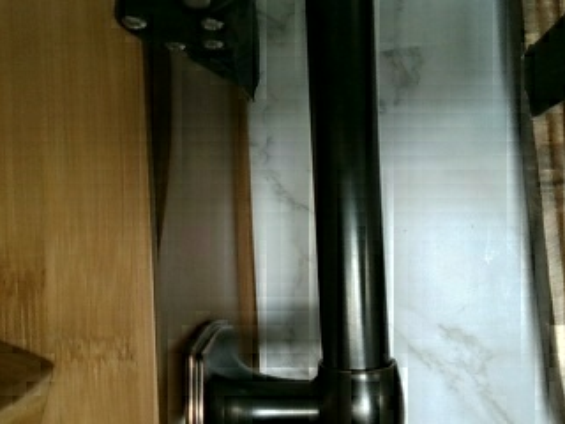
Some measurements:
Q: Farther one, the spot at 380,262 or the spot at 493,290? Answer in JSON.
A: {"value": "spot at 493,290"}
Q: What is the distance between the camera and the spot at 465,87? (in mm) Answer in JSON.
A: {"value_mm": 241}
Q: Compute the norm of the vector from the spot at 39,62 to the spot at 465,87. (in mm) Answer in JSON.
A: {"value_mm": 178}
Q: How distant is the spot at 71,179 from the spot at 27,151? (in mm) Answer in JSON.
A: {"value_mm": 14}
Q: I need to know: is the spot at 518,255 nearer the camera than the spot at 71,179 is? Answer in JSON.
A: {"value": false}
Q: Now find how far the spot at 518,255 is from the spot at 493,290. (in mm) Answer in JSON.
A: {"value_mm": 19}
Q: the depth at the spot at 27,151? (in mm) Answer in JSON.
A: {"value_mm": 134}
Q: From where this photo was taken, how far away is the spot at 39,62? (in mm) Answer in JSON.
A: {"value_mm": 133}
